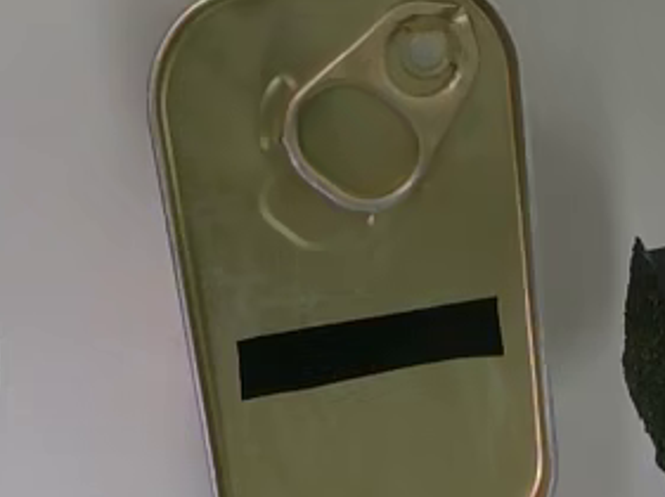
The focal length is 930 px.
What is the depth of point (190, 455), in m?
0.200
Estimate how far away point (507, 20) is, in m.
0.187
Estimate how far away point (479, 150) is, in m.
0.146
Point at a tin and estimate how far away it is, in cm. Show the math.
Location: (360, 476)
Opposite edges: (182, 296), (530, 264)
Size in pixels = sqrt((530 - 182)^2 + (296 - 264)^2) = 349 px
True size ≈ 5.5 cm
Depth = focal length * true size / size in pixels = 930 * 5.5 / 349 = 14.7 cm
